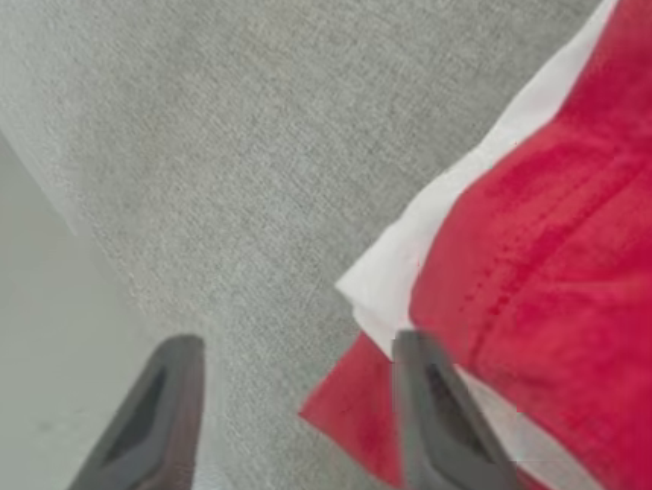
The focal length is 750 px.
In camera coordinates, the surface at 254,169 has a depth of 21.7 centimeters.
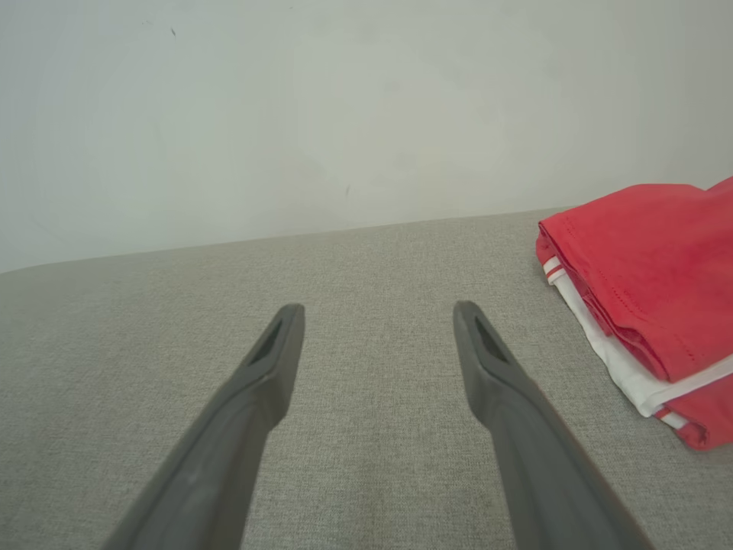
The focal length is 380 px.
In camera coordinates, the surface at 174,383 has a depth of 26.5 centimeters.
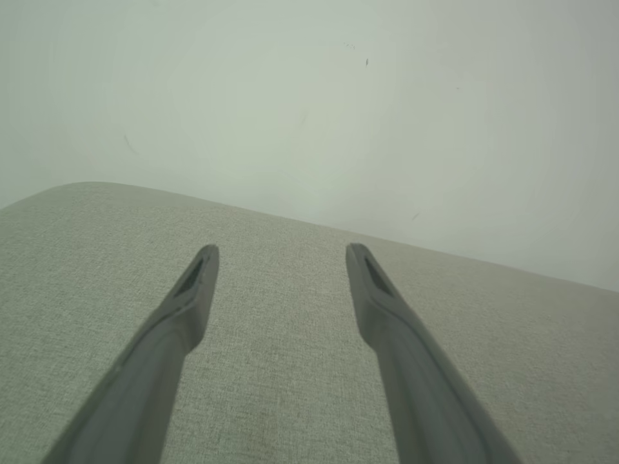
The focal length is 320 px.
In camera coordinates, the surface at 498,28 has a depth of 52.3 centimeters.
